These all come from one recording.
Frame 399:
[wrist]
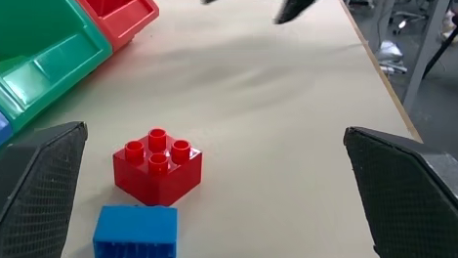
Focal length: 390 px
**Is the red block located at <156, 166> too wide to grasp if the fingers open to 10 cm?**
No.

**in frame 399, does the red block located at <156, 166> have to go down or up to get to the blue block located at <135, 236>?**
Down.

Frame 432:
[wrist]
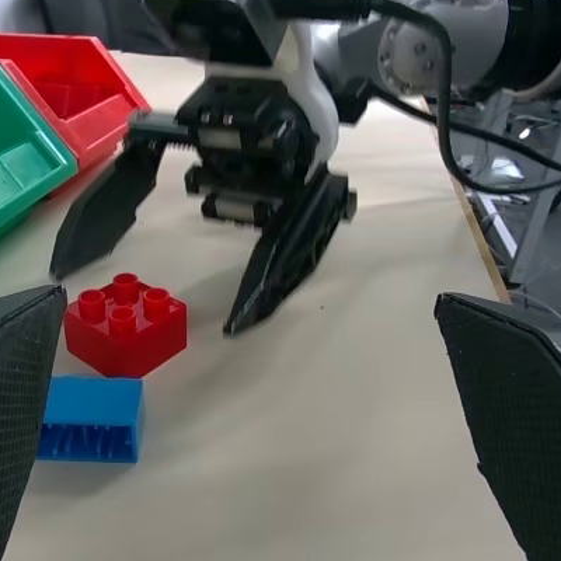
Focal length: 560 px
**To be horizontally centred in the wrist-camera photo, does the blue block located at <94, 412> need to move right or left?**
Right.

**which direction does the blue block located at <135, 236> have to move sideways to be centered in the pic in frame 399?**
Right.

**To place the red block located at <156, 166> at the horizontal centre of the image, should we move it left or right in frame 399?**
Right.

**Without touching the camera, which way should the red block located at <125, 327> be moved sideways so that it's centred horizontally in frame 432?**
Right.

